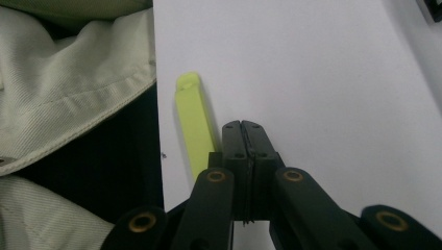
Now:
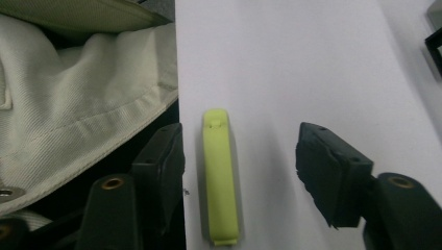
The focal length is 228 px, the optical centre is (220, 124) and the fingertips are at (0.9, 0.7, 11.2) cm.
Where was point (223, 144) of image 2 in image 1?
[196, 104]
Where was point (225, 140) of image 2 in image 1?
[197, 98]
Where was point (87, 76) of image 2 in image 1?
[75, 56]
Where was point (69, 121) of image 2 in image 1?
[56, 97]
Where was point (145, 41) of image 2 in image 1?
[137, 23]
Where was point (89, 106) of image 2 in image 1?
[77, 84]
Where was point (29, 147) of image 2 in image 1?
[19, 121]
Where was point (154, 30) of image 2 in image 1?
[147, 12]
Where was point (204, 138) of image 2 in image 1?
[177, 100]
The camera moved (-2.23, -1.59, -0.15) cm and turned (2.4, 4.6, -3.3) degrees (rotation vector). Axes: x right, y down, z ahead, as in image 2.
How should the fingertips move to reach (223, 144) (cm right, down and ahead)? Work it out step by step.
Match in image 1: (196, 104)
Lens distortion: small
Corrected for the turn = (196, 104) rotated by (-2.4, -4.6, 3.3) degrees = (178, 112)
Parallax in x = 178 - 223 = -45 px
Pixels from centre = 178 - 220 = -42 px
Depth = (focal length * move right - pixels from centre * move ahead) / parallax = (228 * (-2.23) - (-42) * (-0.15)) / (-45) = (-508.44 - 6.3) / (-45) = -514.74 / (-45) = 11.4 cm
Right of the camera = (x - centre x) * depth / focal length = (223 - 220) * 11.4 / 228 = 0.2 cm
Down from the camera = (y - centre y) * depth / focal length = (144 - 124) * 11.4 / 228 = 1.0 cm
Offset = (right, down, depth) - fingertips = (0.2, 1.0, 11.4) - (0.9, 0.7, 11.2) = (-0.7, 0.3, 0.2) cm
Between the fingers? yes
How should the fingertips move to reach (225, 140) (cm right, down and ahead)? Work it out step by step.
Match in image 1: (197, 98)
Lens distortion: small
Corrected for the turn = (197, 98) rotated by (-2.4, -4.6, 3.3) degrees = (180, 106)
Parallax in x = 180 - 225 = -45 px
Pixels from centre = 180 - 220 = -40 px
Depth = (focal length * move right - pixels from centre * move ahead) / parallax = (228 * (-2.23) - (-40) * (-0.15)) / (-45) = (-508.44 - 6) / (-45) = -514.44 / (-45) = 11.4 cm
Right of the camera = (x - centre x) * depth / focal length = (225 - 220) * 11.4 / 228 = 0.2 cm
Down from the camera = (y - centre y) * depth / focal length = (140 - 124) * 11.4 / 228 = 0.8 cm
Offset = (right, down, depth) - fingertips = (0.2, 0.8, 11.4) - (0.9, 0.7, 11.2) = (-0.7, 0.1, 0.2) cm
Between the fingers? yes
